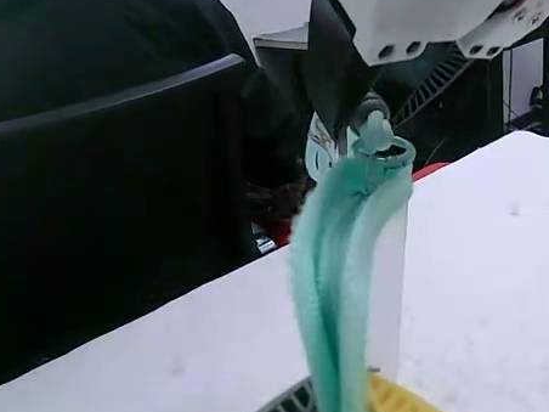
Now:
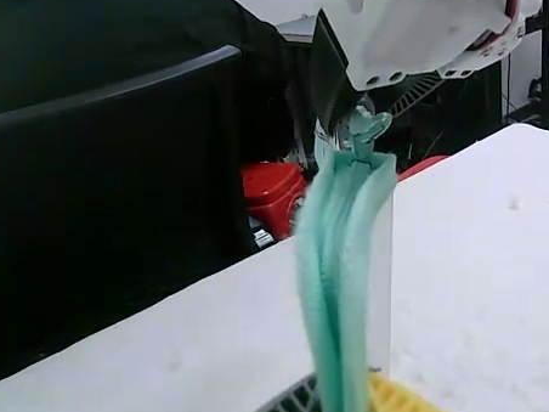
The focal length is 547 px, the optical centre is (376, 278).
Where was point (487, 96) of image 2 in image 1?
[489, 104]
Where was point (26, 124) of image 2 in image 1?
[30, 130]
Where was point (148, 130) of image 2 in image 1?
[151, 136]
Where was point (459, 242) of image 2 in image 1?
[461, 248]
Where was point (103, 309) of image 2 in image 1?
[105, 314]
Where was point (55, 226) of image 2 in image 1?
[58, 231]
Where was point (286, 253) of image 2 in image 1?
[282, 258]
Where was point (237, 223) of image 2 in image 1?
[239, 229]
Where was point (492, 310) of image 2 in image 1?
[493, 316]
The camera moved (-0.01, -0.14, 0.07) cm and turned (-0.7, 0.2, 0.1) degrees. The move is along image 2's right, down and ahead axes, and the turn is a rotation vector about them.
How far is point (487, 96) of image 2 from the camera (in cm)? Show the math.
Match in image 1: (489, 104)
Lens distortion: small
Corrected for the turn = (489, 104) rotated by (0.7, -0.2, -0.1) degrees = (487, 97)
Disparity in y = 97 - 96 = 1 px, too small to triangulate
Depth by eye: about 206.2 cm
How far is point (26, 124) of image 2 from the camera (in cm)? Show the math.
Match in image 1: (30, 130)
Lens distortion: small
Corrected for the turn = (30, 130) rotated by (0.7, -0.2, -0.1) degrees = (26, 123)
Disparity in y = 123 - 124 = -1 px, too small to triangulate
Depth by eye: about 53.4 cm
